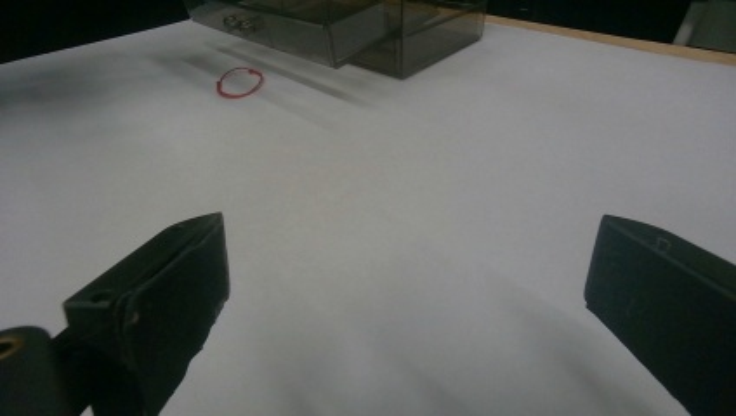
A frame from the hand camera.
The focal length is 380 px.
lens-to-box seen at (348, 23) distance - 265 millimeters
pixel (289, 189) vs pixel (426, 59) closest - Pixel (289, 189)
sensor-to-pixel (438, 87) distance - 307 millimeters
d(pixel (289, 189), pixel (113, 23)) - 463 millimeters
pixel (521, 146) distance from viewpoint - 237 millimeters
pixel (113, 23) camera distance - 494 millimeters
